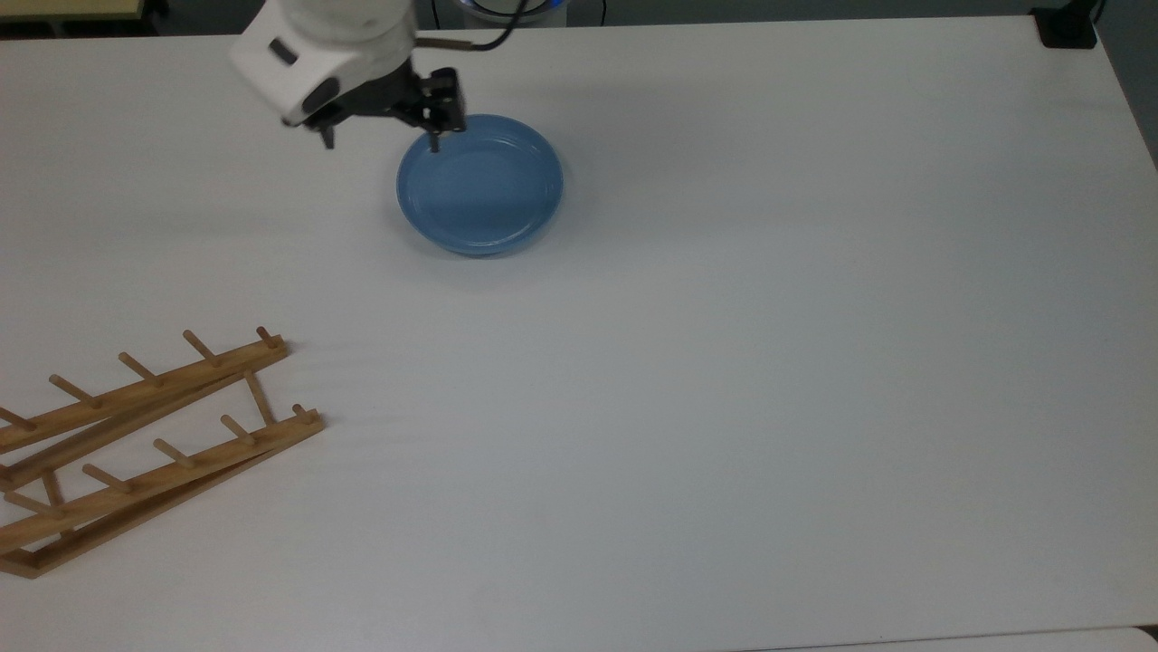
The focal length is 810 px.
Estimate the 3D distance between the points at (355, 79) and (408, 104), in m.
0.109
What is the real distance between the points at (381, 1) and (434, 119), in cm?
19.5
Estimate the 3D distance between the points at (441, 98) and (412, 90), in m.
0.024
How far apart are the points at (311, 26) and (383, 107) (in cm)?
11.0
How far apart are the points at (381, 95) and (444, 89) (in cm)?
6.2
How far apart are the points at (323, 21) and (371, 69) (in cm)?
5.6
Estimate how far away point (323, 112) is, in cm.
67.3
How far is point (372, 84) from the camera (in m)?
0.585
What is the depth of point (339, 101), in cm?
61.2
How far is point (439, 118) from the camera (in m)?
0.698
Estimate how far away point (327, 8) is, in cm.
49.5
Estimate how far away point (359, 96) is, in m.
0.599
